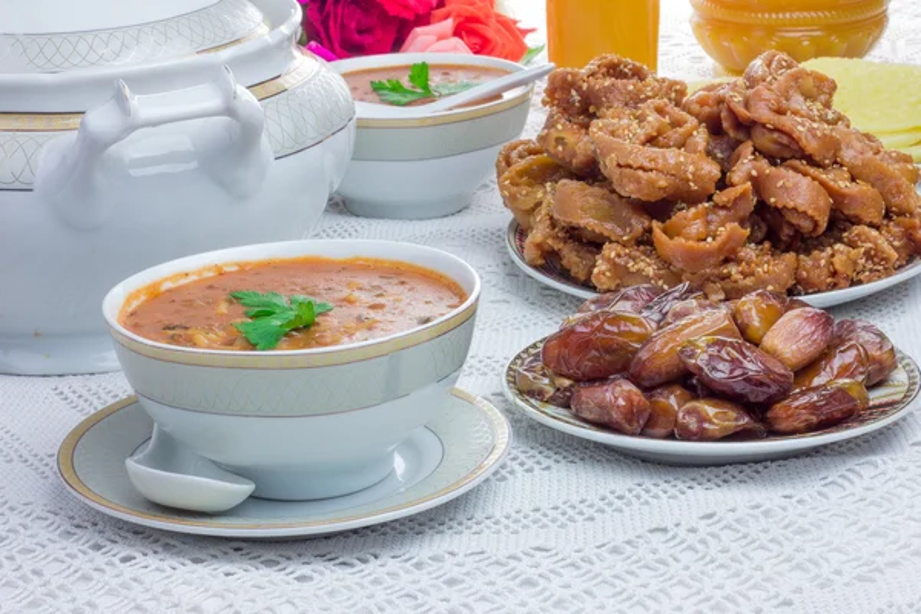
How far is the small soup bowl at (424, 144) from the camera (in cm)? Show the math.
Opposite edges: (348, 87), (533, 87)
Physical span ≈ 9.0 cm
Span in pixels = 533 - 348 = 185 px
Focal length ≈ 2490 px
Depth = focal length · physical span / span in pixels = 2490 · 9.0 / 185 = 121.1 cm
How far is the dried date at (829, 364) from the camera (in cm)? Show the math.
Opposite edges: (796, 375), (868, 369)
Physical span ≈ 2.7 cm
Span in pixels = √((868 - 796)² + (375 - 369)²) = 72 px
Depth = focal length · physical span / span in pixels = 2490 · 2.7 / 72 = 93.4 cm
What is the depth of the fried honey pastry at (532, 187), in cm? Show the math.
Opposite edges: (559, 164), (517, 220)
Physical span ≈ 3.2 cm
Span in pixels = √((559 - 517)² + (220 - 164)²) = 70 px
Depth = focal length · physical span / span in pixels = 2490 · 3.2 / 70 = 113.8 cm
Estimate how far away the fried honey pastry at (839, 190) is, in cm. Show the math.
Opposite edges: (787, 161), (882, 220)
Physical span ≈ 4.7 cm
Span in pixels = √((882 - 787)² + (220 - 161)²) = 112 px
Depth = focal length · physical span / span in pixels = 2490 · 4.7 / 112 = 104.5 cm
